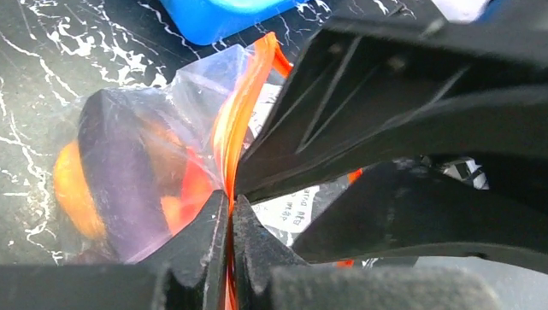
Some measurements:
### Please report how much more distance separates the camera from the surface at (101, 79) than from the surface at (518, 262).
20 cm.

### How far off is the surface at (3, 23) from whoever took this picture?
32 cm.

### Tell me the distance from the viewpoint to the surface at (198, 245).
9 cm.

### Please give distance of the surface at (399, 70) from the surface at (3, 23).
37 cm.

### What's the range from the camera to the surface at (399, 70)?
13 cm.

### Is the surface at (49, 252) less than 20 cm out from the lens?
No.

